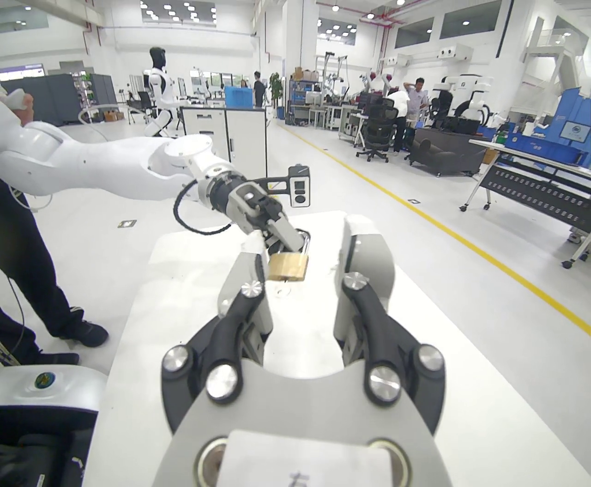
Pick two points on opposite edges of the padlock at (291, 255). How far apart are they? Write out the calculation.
True span ≈ 3.8 cm
Edges: (273, 254), (308, 257)
Span in the image = √((308 - 273)² + (257 - 254)²) = 35 px
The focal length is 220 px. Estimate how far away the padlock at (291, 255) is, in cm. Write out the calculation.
Depth = focal length × true span / span in the image = 220 × 3.8 / 35 = 23.9 cm
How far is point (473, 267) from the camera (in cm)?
160.3
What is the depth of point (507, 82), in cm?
470.4
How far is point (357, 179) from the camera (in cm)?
318.7
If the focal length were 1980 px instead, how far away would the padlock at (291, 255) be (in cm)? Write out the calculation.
Depth = focal length × true span / span in the image = 1980 × 3.8 / 35 = 215.0 cm
